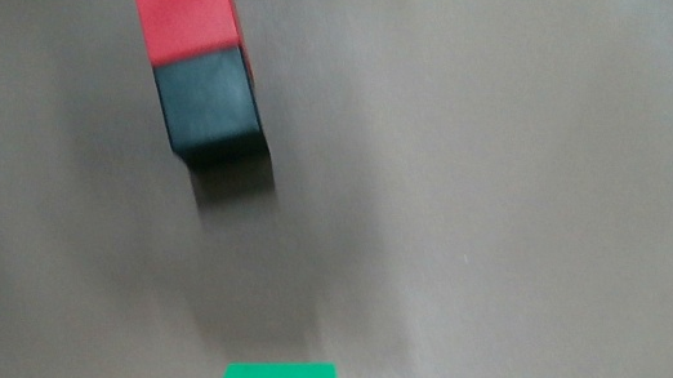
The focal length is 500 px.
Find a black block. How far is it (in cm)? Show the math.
Pixel: (208, 99)
Edges: (196, 57), (223, 160)
Size in pixels = √((223 − 196)² + (160 − 57)²) = 106 px
True size ≈ 4.0 cm
Depth = focal length × true size / size in pixels = 500 × 4.0 / 106 = 18.9 cm
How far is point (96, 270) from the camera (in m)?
0.218
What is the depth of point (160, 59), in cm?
18.2
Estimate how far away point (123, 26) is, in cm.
22.1
